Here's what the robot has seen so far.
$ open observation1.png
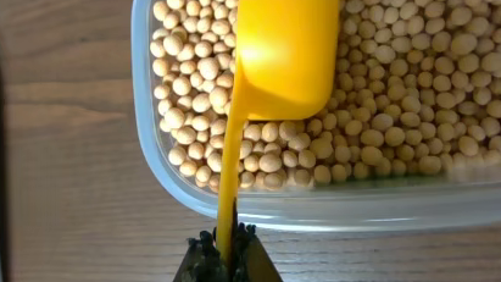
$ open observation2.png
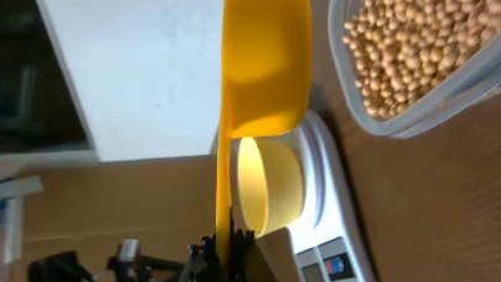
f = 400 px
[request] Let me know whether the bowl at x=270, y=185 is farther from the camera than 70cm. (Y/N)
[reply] N.
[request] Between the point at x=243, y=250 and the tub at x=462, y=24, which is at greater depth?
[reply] The tub at x=462, y=24.
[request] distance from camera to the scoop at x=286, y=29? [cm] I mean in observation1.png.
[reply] 12.0cm.
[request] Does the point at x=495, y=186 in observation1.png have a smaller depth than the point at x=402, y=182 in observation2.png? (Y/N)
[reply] Y.
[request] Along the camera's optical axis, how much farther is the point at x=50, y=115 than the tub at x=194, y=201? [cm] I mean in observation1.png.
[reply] 10.6cm.
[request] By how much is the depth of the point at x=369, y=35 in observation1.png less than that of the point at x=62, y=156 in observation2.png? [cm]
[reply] 106.3cm.
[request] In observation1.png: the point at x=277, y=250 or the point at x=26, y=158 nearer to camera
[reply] The point at x=277, y=250.
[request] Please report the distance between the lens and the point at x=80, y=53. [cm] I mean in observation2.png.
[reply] 73.0cm.
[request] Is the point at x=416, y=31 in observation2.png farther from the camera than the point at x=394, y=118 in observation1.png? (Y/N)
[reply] Y.
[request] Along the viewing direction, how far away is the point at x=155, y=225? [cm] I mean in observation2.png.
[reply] 119.7cm.
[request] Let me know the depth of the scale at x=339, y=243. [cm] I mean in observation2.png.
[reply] 40.0cm.
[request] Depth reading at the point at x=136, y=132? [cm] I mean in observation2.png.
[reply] 108.5cm.
